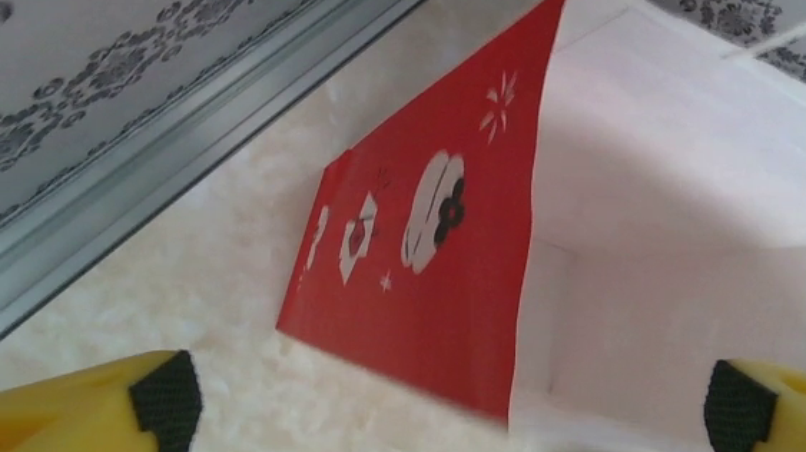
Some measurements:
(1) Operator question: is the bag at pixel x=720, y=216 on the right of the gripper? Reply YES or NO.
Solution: YES.
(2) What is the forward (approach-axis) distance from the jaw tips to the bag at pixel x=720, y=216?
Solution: Roughly 17.8 cm.
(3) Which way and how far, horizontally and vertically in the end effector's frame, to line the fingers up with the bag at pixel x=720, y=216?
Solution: 13.5 cm to the right, 7.0 cm down.
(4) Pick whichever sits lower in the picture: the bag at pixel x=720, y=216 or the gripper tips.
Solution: The gripper tips.
